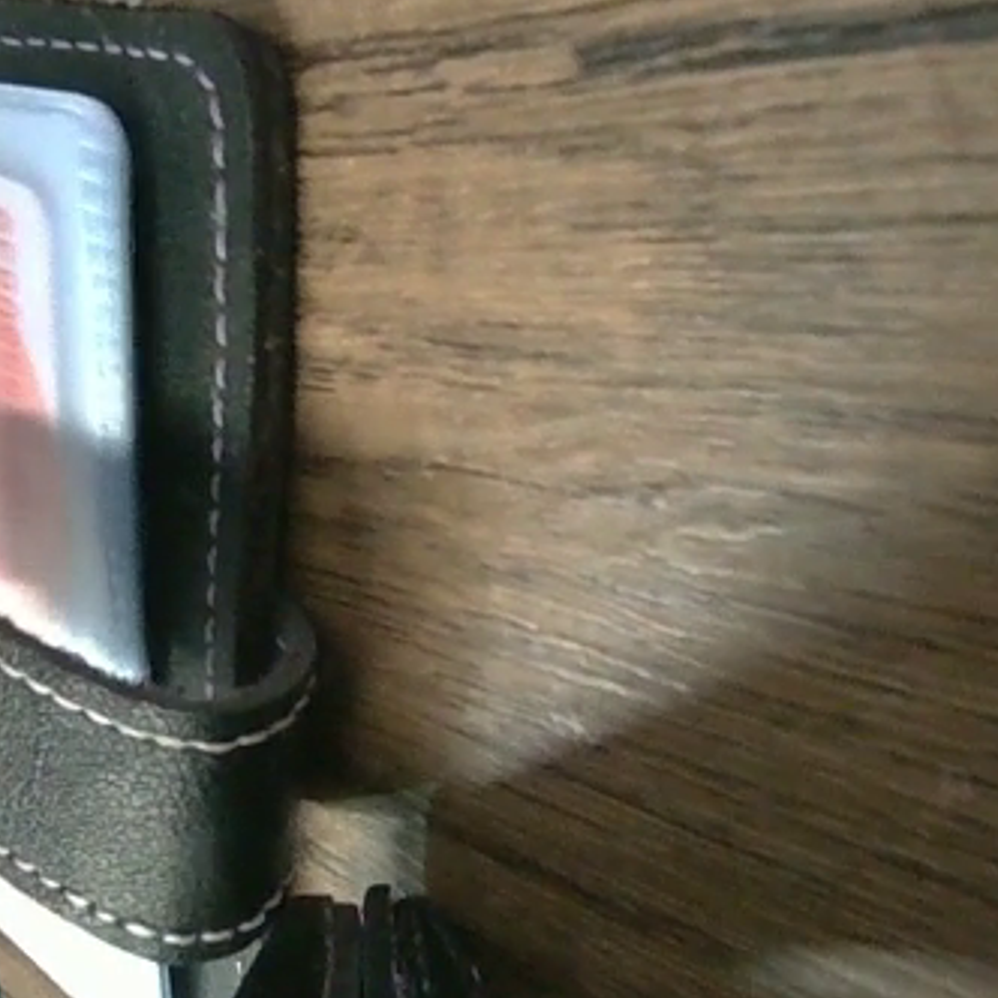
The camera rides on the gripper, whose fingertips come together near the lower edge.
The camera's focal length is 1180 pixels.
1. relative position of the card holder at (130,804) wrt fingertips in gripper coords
Left: 1.6 centimetres / up: 2.0 centimetres / back: 0.6 centimetres.
